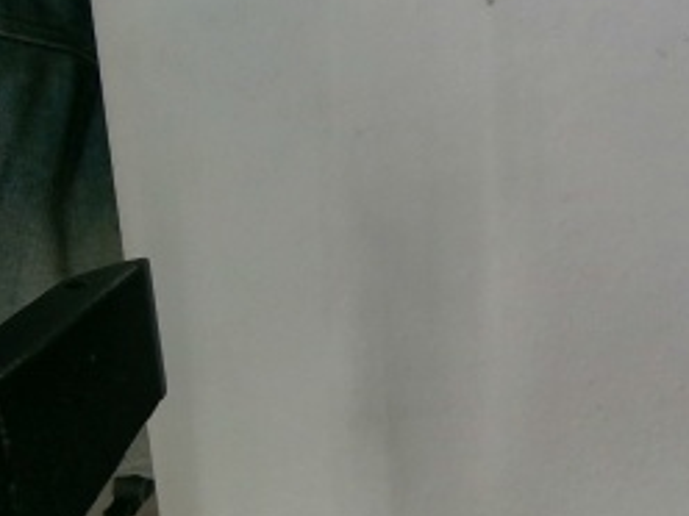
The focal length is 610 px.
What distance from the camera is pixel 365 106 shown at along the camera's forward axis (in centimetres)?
18.1

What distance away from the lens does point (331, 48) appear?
0.594 ft

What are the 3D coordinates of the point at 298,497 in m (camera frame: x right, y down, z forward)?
(-0.014, 0.076, 0.195)

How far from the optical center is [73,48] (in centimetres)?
33.9

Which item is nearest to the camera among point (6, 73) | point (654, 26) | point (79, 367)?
point (79, 367)

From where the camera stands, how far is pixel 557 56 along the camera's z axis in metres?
0.174

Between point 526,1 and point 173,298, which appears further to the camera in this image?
point 173,298

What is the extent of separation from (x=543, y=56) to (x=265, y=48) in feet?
0.274

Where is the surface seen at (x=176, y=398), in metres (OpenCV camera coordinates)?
(-0.052, 0.044, 0.196)

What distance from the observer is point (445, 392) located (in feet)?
0.612

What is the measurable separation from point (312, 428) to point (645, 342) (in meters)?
0.107

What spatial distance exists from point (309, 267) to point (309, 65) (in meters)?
0.061

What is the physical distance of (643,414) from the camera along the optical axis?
0.591 feet

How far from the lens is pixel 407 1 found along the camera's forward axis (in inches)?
6.98

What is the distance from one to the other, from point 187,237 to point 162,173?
0.83 inches

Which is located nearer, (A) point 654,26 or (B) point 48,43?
(A) point 654,26

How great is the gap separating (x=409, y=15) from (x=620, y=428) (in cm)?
14.2

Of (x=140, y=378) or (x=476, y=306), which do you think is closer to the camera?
(x=140, y=378)

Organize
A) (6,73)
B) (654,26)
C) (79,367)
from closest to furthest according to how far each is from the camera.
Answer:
(79,367) < (654,26) < (6,73)

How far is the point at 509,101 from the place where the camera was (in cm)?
17.6

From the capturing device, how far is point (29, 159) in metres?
0.301

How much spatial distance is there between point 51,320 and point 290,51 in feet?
0.423

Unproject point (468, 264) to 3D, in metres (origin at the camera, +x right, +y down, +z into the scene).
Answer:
(0.038, 0.002, 0.182)
